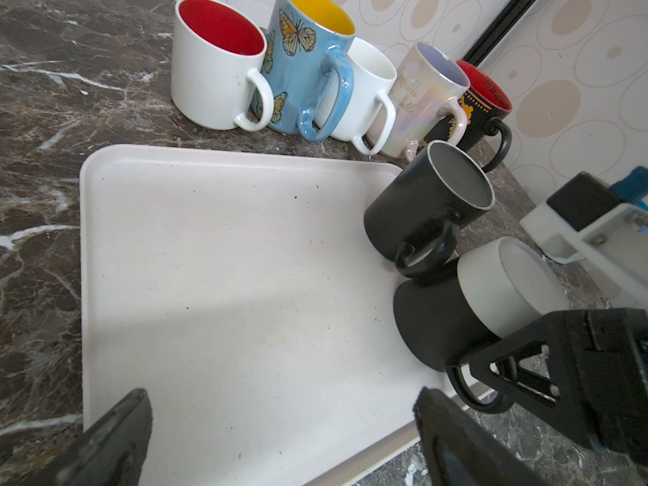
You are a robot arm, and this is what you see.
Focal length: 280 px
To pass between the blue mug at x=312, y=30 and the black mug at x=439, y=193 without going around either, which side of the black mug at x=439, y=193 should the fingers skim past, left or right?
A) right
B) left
B
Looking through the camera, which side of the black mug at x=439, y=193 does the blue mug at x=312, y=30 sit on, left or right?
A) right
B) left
B
